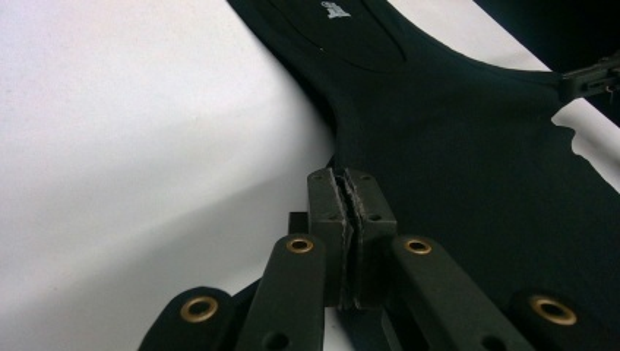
What's the distance to the spot at pixel (610, 182) from the camera position in cm?
35.5 cm

What is the distance between the camera and the spot at pixel (9, 107) in cm?
13.2 cm

Which sits in front relative to the camera, the spot at pixel (24, 315) or the spot at pixel (69, 196)?
the spot at pixel (24, 315)

Give me the direct distance from the spot at pixel (610, 182) to the spot at pixel (24, 315). Give it in cm.
49.9 cm

